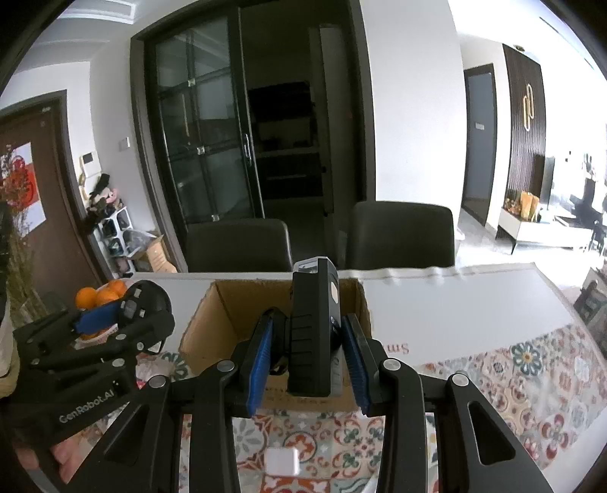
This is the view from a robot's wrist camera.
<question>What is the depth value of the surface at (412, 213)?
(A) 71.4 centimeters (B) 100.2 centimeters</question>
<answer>A</answer>
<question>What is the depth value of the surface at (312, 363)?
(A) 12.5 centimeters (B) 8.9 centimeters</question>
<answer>B</answer>
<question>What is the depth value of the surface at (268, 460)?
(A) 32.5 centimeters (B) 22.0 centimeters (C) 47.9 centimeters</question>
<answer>B</answer>
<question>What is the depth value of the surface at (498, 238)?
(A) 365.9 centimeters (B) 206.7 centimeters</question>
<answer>B</answer>
